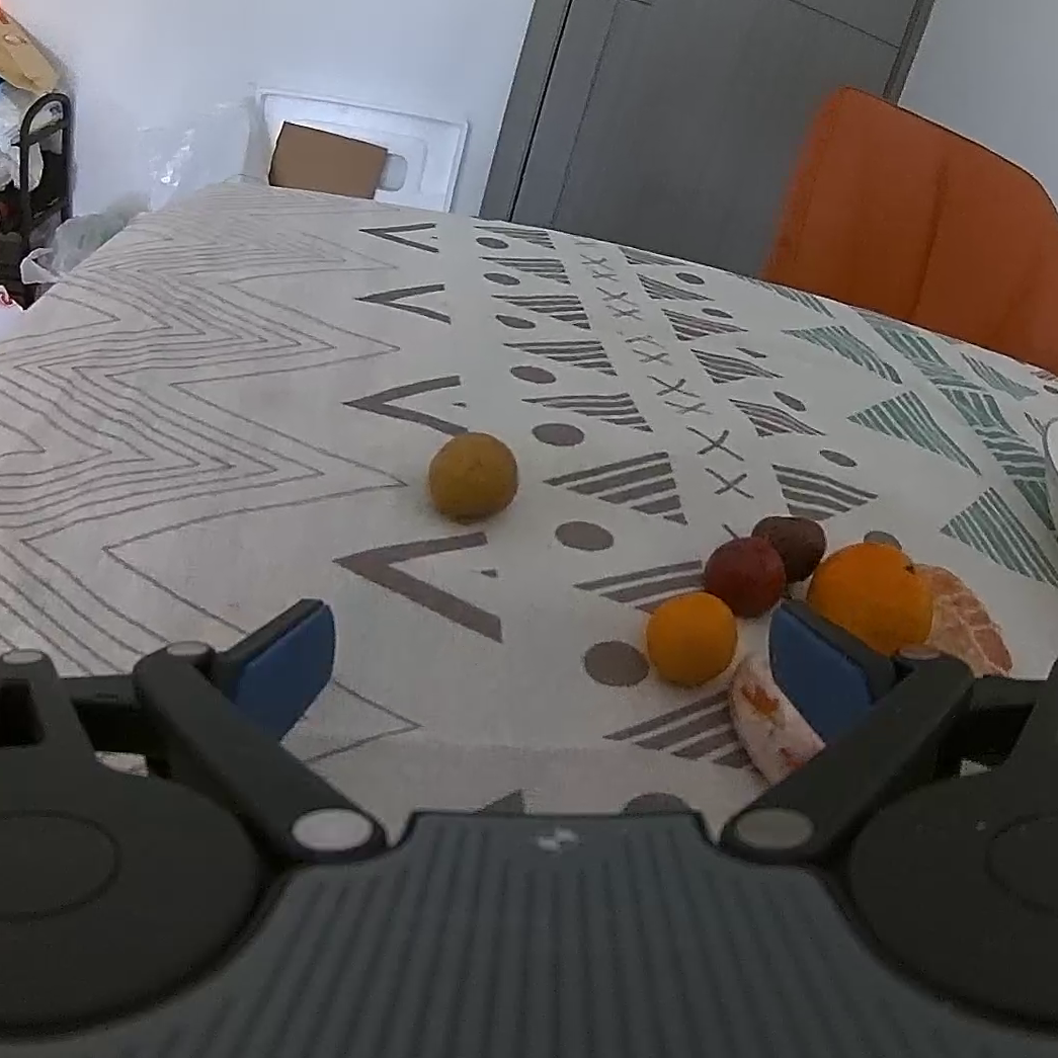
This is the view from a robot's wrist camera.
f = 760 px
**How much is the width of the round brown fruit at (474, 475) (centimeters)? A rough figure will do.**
Edge to edge, the round brown fruit at (474, 475) spans 3 centimeters.

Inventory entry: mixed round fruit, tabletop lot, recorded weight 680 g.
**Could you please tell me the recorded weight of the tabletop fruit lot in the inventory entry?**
The recorded weight of the tabletop fruit lot is 680 g.

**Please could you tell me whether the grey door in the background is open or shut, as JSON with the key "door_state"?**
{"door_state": "shut"}

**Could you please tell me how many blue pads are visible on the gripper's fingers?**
Two blue pads

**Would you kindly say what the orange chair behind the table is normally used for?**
It is normally used for sitting on.

